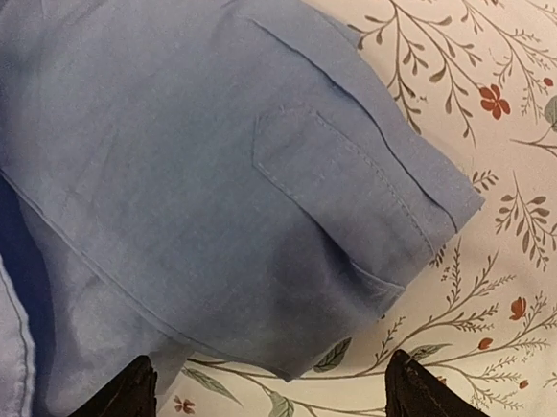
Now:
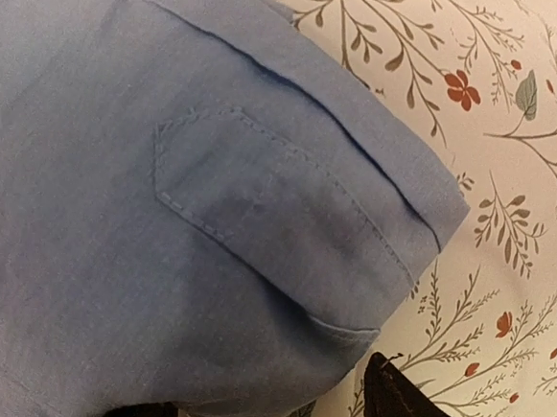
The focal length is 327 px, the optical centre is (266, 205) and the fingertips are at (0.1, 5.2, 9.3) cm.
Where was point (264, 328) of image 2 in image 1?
[319, 264]
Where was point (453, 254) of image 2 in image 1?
[475, 236]
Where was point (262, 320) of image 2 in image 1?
[317, 258]
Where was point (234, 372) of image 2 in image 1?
[292, 290]
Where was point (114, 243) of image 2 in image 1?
[220, 194]
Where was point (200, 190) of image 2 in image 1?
[284, 164]
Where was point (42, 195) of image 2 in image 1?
[163, 155]
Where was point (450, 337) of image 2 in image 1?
[467, 308]
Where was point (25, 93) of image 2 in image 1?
[148, 79]
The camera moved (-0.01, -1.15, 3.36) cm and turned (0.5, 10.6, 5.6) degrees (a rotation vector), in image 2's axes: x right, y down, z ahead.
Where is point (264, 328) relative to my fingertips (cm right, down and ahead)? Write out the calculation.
In image 1: (319, 264)
Lens distortion: too large to triangulate
Estimated depth ≈ 8.8 cm
Right of the camera ≈ 0.0 cm
Down from the camera ≈ 3.5 cm
Offset = (right, down, depth) - fingertips = (0.0, 3.5, 8.8) - (0.1, 5.2, 9.3) = (-0.1, -1.7, -0.5) cm
Would closing now pinch that exact spot? maybe
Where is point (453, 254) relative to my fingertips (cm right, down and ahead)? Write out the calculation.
In image 1: (475, 236)
Lens distortion: too large to triangulate
Estimated depth ≈ 11.0 cm
Right of the camera ≈ 7.2 cm
Down from the camera ≈ 1.9 cm
Offset = (right, down, depth) - fingertips = (7.2, 1.9, 11.0) - (0.1, 5.2, 9.3) = (7.1, -3.3, 1.7) cm
Would closing now pinch that exact spot? no
